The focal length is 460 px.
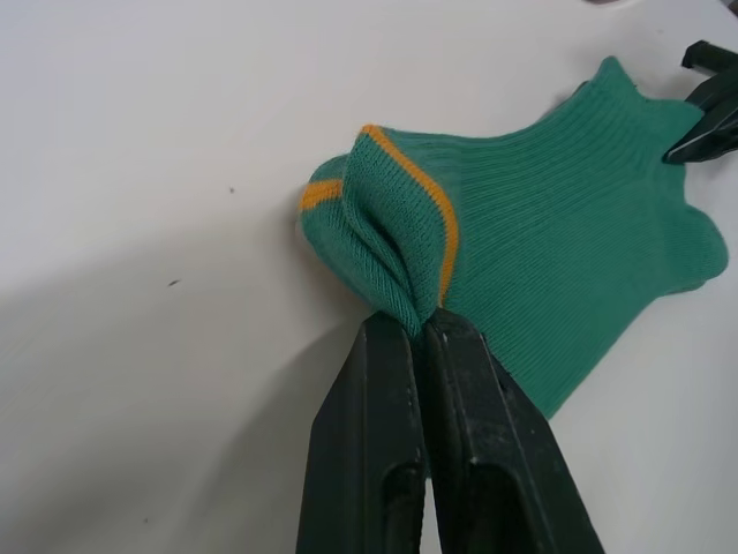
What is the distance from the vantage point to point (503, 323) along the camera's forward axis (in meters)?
0.118

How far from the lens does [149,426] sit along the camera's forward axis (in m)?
0.088

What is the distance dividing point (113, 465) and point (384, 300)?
2.31 inches

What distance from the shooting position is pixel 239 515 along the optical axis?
8.7 centimetres

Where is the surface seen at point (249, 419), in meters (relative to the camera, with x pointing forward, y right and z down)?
(0.095, -0.025, 0.031)

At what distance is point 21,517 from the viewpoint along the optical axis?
0.247 feet

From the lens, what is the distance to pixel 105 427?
3.37 inches

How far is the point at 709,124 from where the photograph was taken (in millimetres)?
210

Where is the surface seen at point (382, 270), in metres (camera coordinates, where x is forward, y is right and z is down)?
(0.086, 0.002, 0.000)

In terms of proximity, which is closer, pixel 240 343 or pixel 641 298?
pixel 240 343

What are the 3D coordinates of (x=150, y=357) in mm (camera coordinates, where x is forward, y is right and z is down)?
(94, -45, 17)

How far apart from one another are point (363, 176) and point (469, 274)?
46 mm

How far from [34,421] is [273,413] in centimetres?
4.3

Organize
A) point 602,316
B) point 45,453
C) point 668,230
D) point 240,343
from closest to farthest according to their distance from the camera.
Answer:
1. point 45,453
2. point 240,343
3. point 602,316
4. point 668,230

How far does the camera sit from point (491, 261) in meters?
0.125

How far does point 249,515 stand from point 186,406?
0.025 metres

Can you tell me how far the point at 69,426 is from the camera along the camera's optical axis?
0.274ft

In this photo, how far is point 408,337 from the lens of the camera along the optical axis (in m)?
0.080

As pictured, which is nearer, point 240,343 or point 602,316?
point 240,343

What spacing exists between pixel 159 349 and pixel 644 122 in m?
0.205

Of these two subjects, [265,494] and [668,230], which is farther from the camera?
[668,230]

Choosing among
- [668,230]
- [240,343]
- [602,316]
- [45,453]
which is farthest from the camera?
[668,230]
